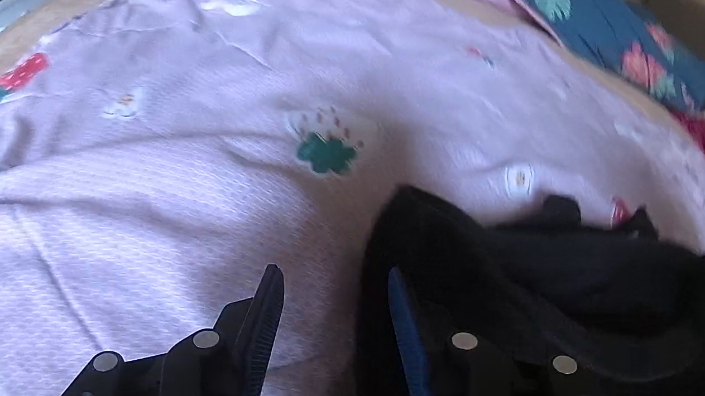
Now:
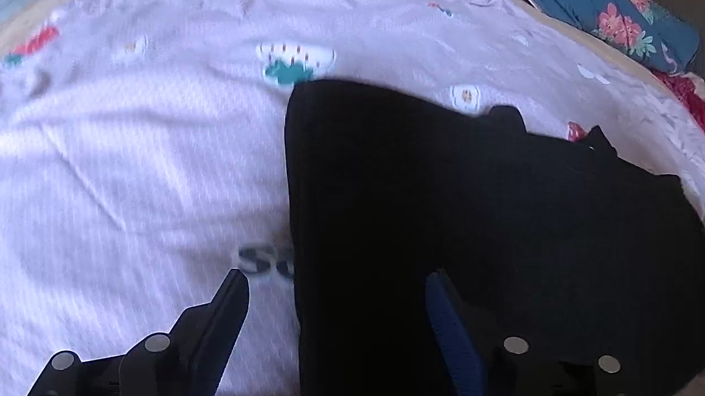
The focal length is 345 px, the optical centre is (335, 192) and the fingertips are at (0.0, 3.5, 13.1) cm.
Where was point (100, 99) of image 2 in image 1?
[88, 179]
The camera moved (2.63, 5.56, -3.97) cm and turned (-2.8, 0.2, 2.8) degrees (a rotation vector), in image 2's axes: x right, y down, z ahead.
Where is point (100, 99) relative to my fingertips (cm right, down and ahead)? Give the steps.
In image 1: (88, 179)
Lens distortion: too large to triangulate
Depth ~ 18.8 cm
Right of the camera ~ -15.9 cm
Down from the camera ~ -6.3 cm
From the fingertips = (right, down, depth) - fingertips = (-15.9, -6.3, 18.8) - (0.0, 3.5, 13.1) = (-15.9, -9.8, 5.7) cm
Is that point where the fingertips would close? no
